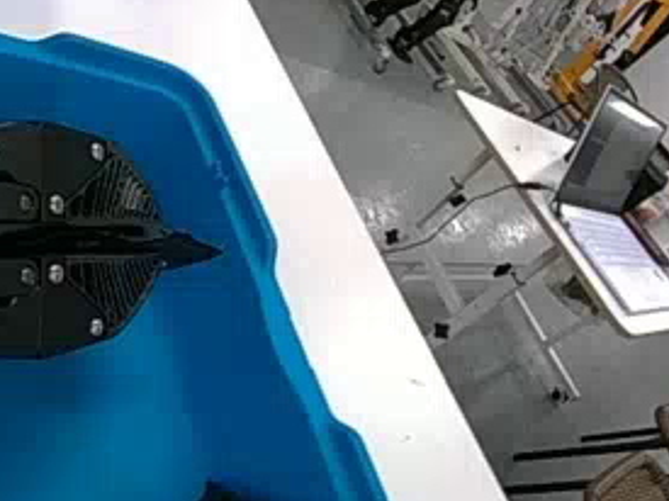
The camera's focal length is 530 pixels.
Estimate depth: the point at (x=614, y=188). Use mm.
around 1137 millimeters
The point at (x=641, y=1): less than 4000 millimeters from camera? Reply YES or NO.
NO
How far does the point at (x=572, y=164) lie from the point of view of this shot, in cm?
around 97.9 centimeters
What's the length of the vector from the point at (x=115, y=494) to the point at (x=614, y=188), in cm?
around 117.8 centimeters
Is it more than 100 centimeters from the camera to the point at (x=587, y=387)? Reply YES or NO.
YES
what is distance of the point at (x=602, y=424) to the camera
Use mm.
around 2177 millimeters
